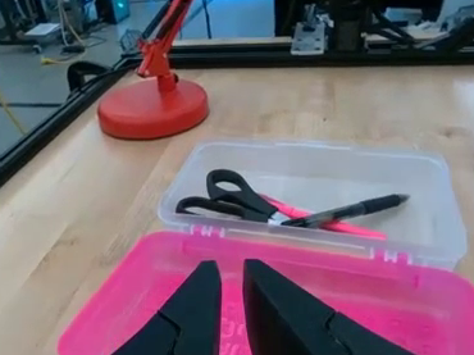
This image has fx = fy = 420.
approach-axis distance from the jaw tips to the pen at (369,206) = 23.1 cm
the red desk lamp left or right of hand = left
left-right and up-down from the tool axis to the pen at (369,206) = 14.1 cm to the right / 6.9 cm down
